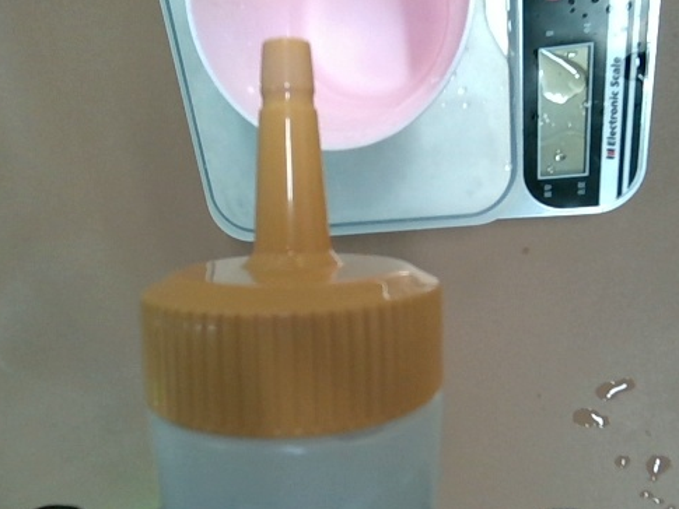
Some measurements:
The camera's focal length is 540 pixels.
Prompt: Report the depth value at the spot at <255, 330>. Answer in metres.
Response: 0.073 m

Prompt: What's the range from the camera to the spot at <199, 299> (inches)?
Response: 3.1 in

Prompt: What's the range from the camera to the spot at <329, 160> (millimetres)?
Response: 245 mm

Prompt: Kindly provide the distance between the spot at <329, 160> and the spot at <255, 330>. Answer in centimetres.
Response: 18.0 cm

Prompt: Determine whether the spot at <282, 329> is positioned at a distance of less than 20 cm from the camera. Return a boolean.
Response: True

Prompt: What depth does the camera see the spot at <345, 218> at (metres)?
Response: 0.254 m

